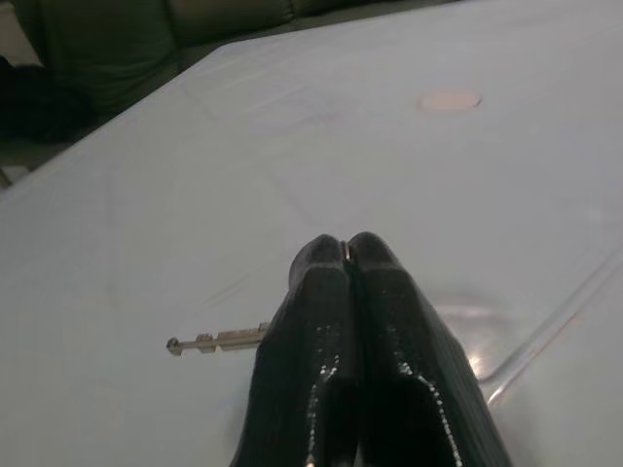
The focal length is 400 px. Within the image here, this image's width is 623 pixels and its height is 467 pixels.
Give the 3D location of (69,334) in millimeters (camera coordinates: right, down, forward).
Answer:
(-110, 48, 179)

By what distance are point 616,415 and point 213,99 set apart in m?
0.441

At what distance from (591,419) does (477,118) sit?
0.710 feet

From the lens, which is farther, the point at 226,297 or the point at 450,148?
the point at 450,148

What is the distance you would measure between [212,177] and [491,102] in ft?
0.698

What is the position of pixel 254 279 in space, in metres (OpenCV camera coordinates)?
(-0.027, 0.024, 0.185)

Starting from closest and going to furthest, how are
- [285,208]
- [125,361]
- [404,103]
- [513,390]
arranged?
1. [513,390]
2. [125,361]
3. [285,208]
4. [404,103]

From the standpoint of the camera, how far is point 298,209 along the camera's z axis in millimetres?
226

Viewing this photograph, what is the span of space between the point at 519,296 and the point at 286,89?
1.129 feet

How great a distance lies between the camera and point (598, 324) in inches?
5.15

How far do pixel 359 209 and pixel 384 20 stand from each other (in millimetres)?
542

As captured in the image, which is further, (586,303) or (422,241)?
(422,241)

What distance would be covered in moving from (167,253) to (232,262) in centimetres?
4.3

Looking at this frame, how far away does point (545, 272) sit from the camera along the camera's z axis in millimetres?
153

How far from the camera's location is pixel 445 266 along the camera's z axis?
0.548 feet

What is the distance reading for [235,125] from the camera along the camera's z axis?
1.187ft

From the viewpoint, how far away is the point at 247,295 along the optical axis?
176 millimetres

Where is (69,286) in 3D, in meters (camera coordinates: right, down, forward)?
(-0.129, 0.031, 0.209)

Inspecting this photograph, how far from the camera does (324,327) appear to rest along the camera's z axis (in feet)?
0.205

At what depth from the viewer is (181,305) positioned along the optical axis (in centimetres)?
17.9

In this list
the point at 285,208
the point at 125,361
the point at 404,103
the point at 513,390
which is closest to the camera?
the point at 513,390

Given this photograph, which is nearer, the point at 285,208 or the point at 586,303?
the point at 586,303

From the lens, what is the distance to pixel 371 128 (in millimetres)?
298
